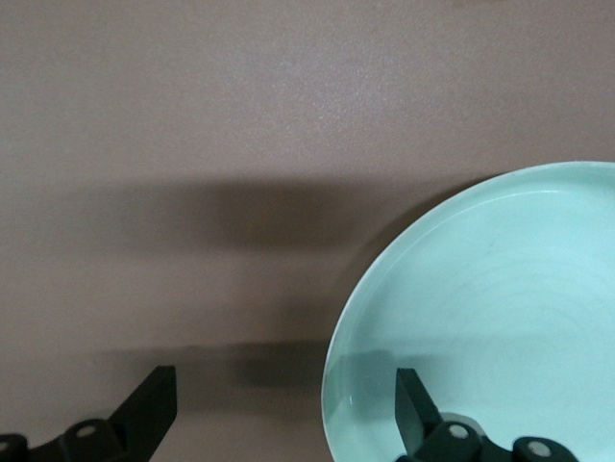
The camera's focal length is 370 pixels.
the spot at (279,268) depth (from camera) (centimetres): 15.5
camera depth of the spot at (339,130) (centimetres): 14.4
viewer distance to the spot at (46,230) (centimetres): 15.0
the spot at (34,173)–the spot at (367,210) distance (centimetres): 13.3
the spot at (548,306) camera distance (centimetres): 16.0
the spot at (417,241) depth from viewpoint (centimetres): 15.0
